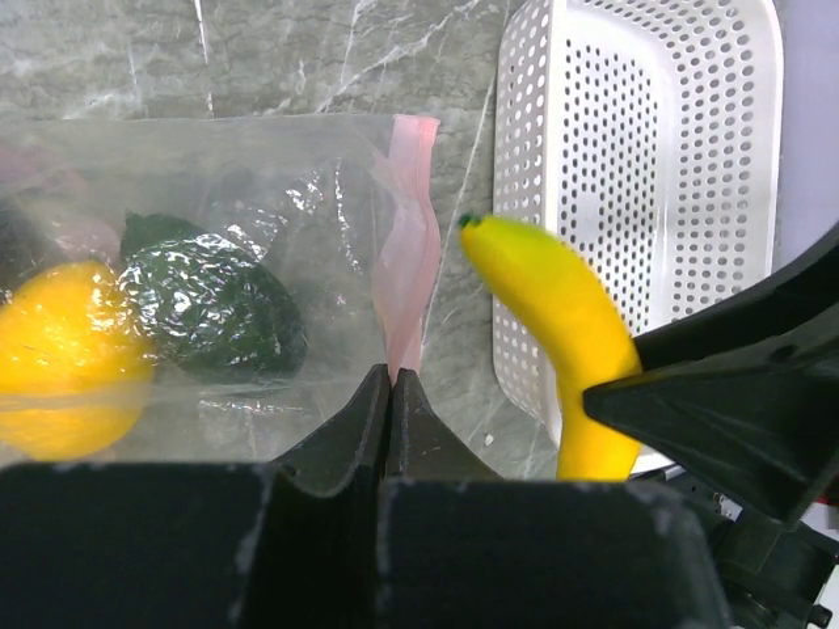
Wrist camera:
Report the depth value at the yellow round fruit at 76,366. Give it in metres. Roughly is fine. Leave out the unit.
0.22
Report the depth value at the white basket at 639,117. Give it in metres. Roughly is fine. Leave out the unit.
0.44
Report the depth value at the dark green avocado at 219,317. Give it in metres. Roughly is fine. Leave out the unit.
0.27
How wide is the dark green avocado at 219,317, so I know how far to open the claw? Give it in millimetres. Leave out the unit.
71
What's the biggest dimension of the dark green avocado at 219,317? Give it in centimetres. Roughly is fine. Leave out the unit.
11
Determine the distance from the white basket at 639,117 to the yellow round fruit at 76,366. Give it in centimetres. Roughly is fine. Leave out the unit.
45
